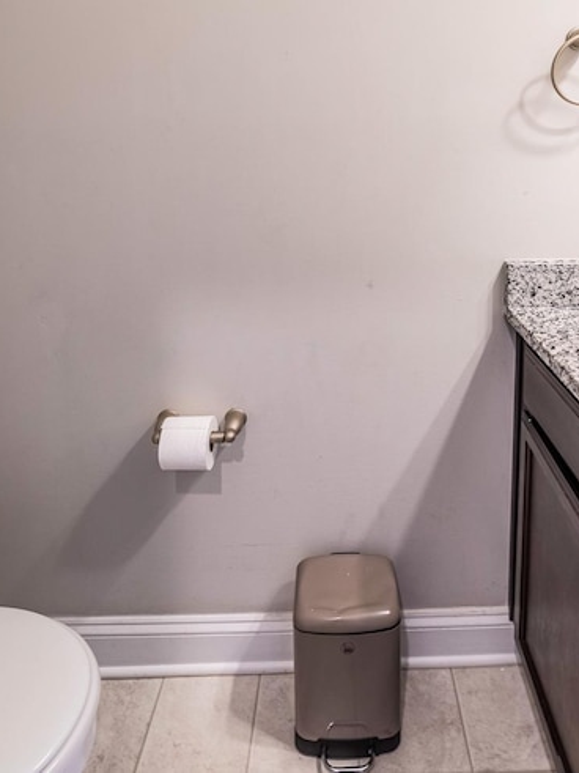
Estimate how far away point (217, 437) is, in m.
1.801
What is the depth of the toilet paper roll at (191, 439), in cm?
172.9
